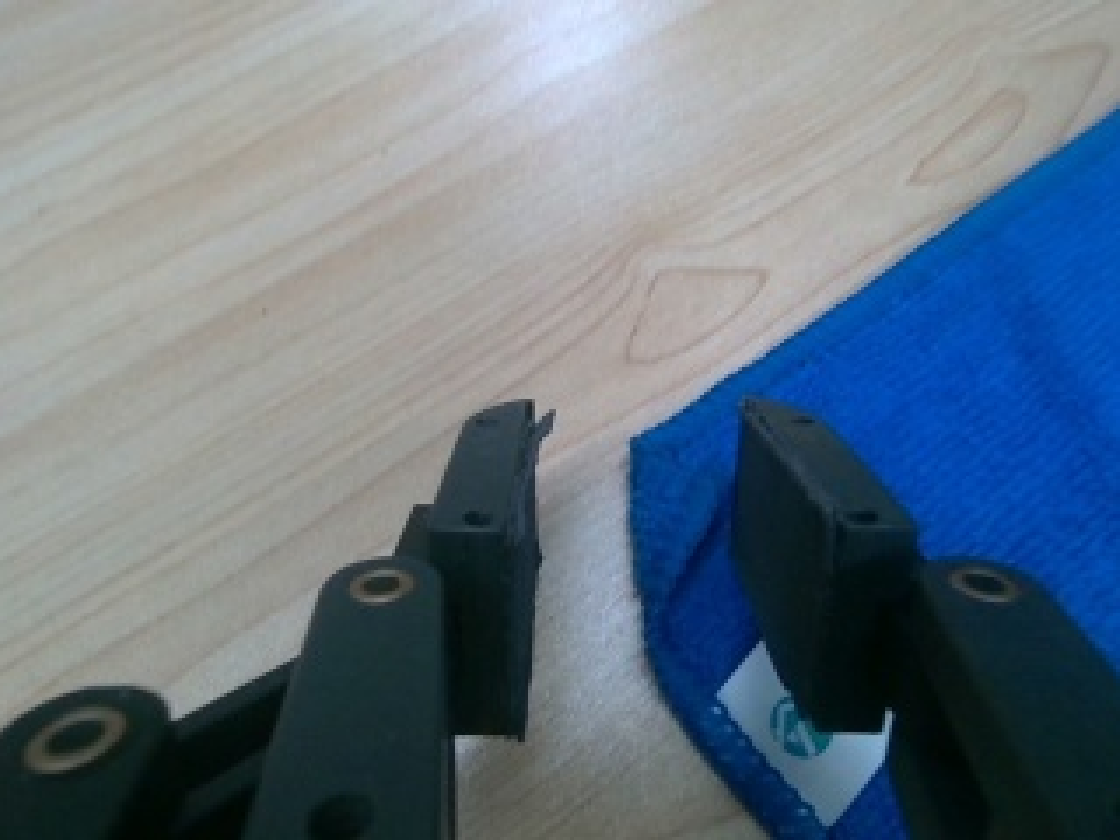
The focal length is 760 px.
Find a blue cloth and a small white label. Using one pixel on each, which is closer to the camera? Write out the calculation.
Blue cloth: pixel (1051, 376), depth ≈ 12.4 cm
Small white label: pixel (824, 761), depth ≈ 9.0 cm
Depths: 9.0 < 12.4
Closer to the camera: small white label
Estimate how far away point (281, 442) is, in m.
0.125
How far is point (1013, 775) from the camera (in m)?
0.050
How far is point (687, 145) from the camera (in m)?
0.152
